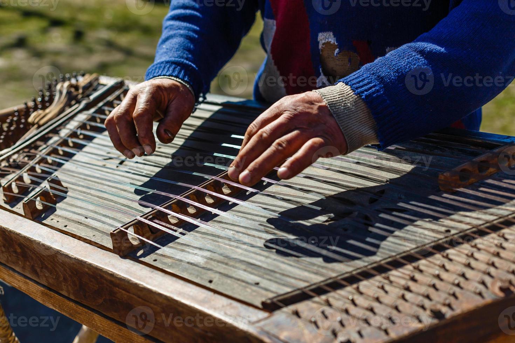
Query: Distance, the spot at pixel (x=348, y=121) to the blue ribbed cuff at (x=180, y=74) in mm? No need to be exact.
Result: 343 millimeters
Query: The beige ribbed cuff at (x=350, y=116) closer than the blue ribbed cuff at (x=180, y=74)?
Result: yes
Query: Need depth of the spot at pixel (x=33, y=268) from the camera. Give it in mm. No need to be exact.
Result: 989 millimeters
Query: What is the depth value of the spot at pixel (x=348, y=121) in mm? No need to be exact.
Result: 935 millimeters
Query: Give me the range from the camera to the spot at pixel (x=118, y=204). Give it in mm. No need to be exact.
Result: 997 millimeters
